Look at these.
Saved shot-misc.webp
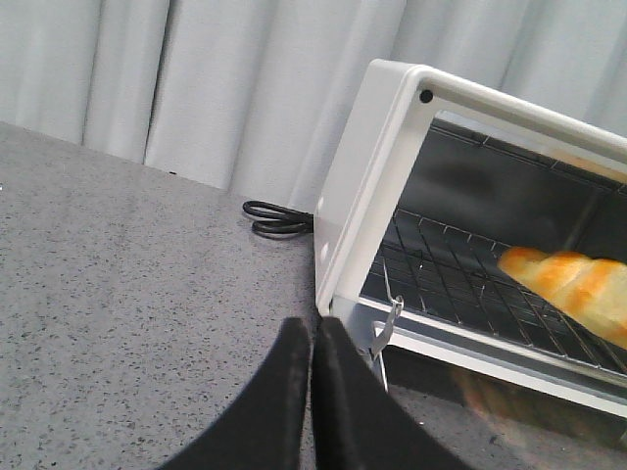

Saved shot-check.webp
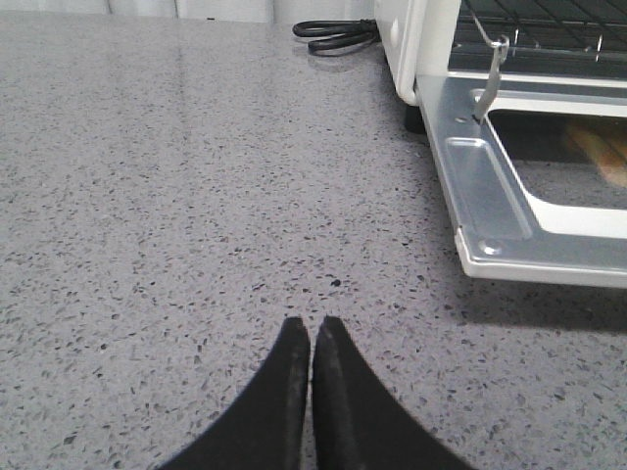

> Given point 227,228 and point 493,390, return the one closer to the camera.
Point 493,390
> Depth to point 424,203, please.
Around 25.8 centimeters
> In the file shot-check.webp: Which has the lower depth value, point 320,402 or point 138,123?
Point 320,402
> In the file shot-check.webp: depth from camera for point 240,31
Around 52.3 centimeters
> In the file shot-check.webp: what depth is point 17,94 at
Around 36.8 centimeters
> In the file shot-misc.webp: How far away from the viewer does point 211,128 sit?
Around 59.5 centimeters
